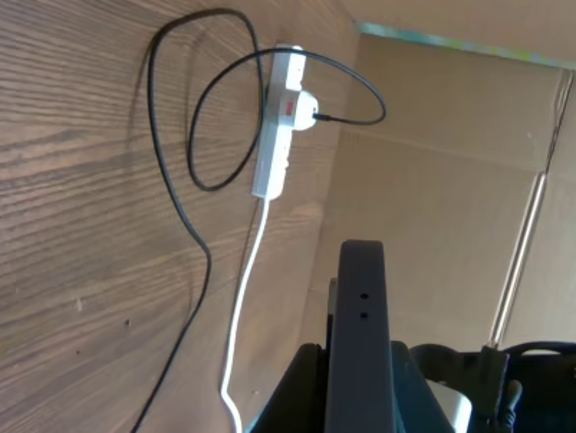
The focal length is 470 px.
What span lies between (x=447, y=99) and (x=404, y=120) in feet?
0.324

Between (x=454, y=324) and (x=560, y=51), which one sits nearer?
(x=560, y=51)

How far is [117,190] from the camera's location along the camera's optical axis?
15.38 inches

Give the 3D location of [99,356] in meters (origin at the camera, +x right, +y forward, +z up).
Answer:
(-0.161, 0.425, -0.120)

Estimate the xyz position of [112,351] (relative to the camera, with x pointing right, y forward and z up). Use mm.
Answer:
(-156, 442, -121)

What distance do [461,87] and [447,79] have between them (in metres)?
0.033

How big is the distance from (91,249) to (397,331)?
823 millimetres

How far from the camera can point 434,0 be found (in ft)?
2.239

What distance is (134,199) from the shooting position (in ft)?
1.357

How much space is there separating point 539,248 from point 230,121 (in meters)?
0.727

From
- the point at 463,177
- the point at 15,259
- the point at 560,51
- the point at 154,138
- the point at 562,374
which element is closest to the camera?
the point at 562,374

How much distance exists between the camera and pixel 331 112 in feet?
3.007

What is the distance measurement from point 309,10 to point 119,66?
0.410 metres

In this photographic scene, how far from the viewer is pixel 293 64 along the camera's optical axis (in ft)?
2.004

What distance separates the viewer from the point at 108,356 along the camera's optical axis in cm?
43.7

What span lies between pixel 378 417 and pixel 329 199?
3.276 feet

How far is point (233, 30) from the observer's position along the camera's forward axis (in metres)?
0.496

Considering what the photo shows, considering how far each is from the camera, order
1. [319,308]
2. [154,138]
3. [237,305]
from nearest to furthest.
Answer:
[154,138] → [237,305] → [319,308]

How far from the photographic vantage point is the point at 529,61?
87.7 centimetres

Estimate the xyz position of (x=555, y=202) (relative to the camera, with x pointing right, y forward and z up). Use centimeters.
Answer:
(54.9, 90.4, 2.9)

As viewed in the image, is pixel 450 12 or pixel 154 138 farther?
pixel 450 12

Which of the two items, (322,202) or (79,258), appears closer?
(79,258)

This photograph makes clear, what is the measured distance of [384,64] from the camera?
0.975m
